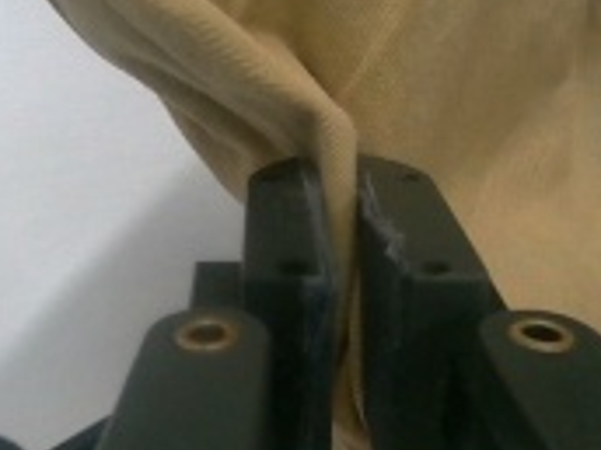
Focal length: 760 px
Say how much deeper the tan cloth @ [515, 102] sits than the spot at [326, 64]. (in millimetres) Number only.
32
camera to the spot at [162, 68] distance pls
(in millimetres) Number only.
111
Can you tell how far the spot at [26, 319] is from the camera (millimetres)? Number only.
186
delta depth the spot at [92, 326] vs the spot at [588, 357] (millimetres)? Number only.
115
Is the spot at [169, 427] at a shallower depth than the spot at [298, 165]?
yes
